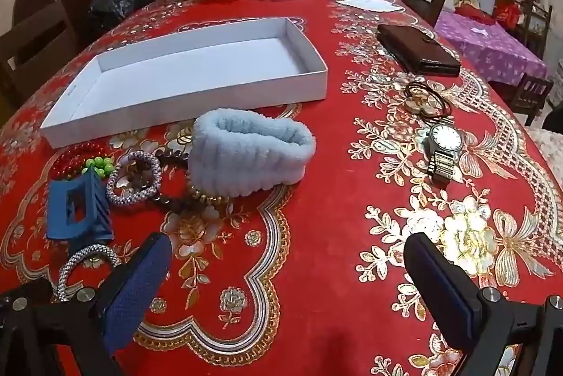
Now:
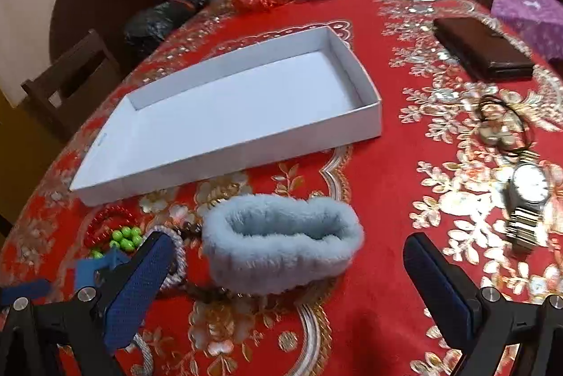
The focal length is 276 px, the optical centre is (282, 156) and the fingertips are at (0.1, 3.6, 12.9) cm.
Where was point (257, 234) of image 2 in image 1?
[238, 132]
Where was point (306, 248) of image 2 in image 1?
[275, 144]
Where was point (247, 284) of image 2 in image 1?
[226, 175]
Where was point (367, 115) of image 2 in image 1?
[316, 79]
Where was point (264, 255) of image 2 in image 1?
[244, 144]
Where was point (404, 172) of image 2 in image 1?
[342, 123]
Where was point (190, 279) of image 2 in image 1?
[163, 192]
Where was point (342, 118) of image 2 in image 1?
[296, 78]
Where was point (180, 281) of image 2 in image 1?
[155, 192]
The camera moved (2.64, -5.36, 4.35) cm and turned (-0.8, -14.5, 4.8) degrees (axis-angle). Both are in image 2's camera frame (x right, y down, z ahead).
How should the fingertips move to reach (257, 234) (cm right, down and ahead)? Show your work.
Match in image 1: (238, 132)
Lens distortion: small
Corrected for the turn = (238, 132) rotated by (0.8, 14.5, -4.8) degrees = (306, 129)
Disparity in y = 129 - 234 = -105 px
Pixels from centre = 129 - 156 = -27 px
Depth = (focal length × move down - pixels from centre × move ahead) / disparity = (276 × (-5.36) - (-27) × 4.35) / (-105) = (-1479.36 - (-117.45)) / (-105) = -1361.91 / (-105) = 13.0 cm
Right of the camera = (x - centre x) × depth / focal length = (257 - 282) × 13.0 / 276 = -1.2 cm
Down from the camera = (y - centre y) × depth / focal length = (234 - 156) × 13.0 / 276 = 3.7 cm
From the fingertips = (right, down, depth) - fingertips = (-1.2, 3.7, 13.0) - (0.1, 3.6, 12.9) = (-1.3, 0.1, 0.1) cm
Between the fingers? yes
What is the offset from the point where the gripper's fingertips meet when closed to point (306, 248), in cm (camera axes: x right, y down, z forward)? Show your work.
Match in image 1: (275, 144)
Lens distortion: small
Corrected for the turn = (275, 144) rotated by (0.8, 14.5, -4.8) degrees = (345, 137)
Disparity in y = 137 - 248 = -111 px
Pixels from centre = 137 - 156 = -19 px
Depth = (focal length × move down - pixels from centre × move ahead) / disparity = (276 × (-5.36) - (-19) × 4.35) / (-111) = (-1479.36 - (-82.65)) / (-111) = -1396.71 / (-111) = 12.6 cm
Right of the camera ≈ 1.1 cm
Down from the camera ≈ 4.4 cm
From the fingertips = (right, down, depth) - fingertips = (1.1, 4.4, 12.6) - (0.1, 3.6, 12.9) = (1.0, 0.8, -0.3) cm
Between the fingers? yes
